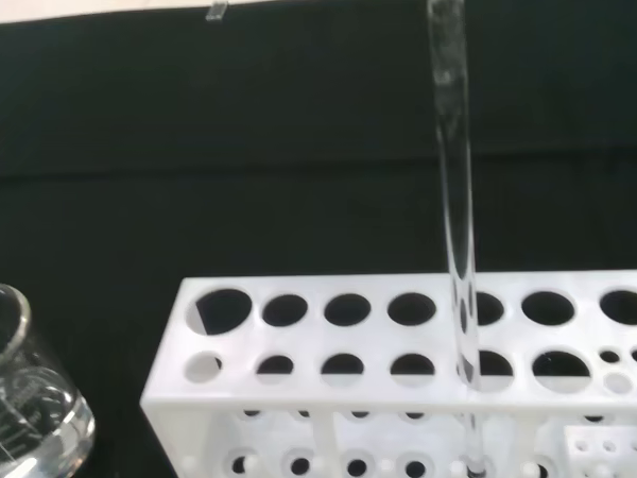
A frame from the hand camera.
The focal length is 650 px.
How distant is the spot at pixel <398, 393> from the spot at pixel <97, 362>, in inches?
Around 8.6 in.

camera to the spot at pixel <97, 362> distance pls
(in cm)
Around 39.5 cm.

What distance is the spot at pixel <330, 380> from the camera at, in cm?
Around 26.5 cm.

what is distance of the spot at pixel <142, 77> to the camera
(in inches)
Around 26.2 in.

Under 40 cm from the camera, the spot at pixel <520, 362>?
Yes.

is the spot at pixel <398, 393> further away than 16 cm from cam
Yes.

